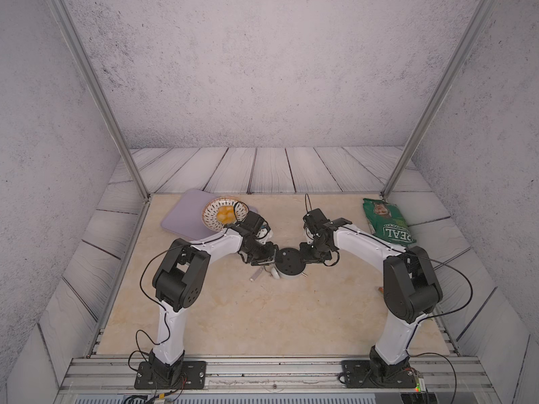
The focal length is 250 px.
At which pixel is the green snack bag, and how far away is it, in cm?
(388, 223), 106.0 cm
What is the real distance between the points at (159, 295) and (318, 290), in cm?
57.8
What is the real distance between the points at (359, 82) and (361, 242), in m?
0.607
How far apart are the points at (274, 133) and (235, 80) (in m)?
0.252
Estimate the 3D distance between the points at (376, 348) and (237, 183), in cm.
85.1
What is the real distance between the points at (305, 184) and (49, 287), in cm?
102.8
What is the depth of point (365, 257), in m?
0.590
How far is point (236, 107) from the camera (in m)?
0.953
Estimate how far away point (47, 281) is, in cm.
67.5
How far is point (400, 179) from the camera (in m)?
1.167
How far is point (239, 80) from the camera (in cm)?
88.0
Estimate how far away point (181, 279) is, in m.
0.544
